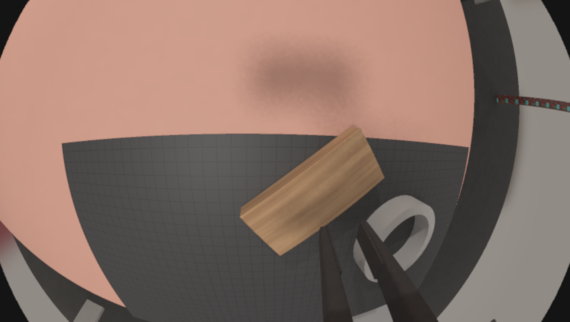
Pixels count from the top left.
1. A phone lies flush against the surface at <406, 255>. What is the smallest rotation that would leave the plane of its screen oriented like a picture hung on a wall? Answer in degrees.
0
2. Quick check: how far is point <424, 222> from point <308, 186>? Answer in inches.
6
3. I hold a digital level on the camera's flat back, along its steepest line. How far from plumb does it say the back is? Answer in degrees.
74
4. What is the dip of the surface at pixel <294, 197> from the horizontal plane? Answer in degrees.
0
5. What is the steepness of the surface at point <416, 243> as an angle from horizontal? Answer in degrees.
90
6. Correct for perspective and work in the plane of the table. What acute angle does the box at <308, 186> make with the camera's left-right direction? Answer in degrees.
35
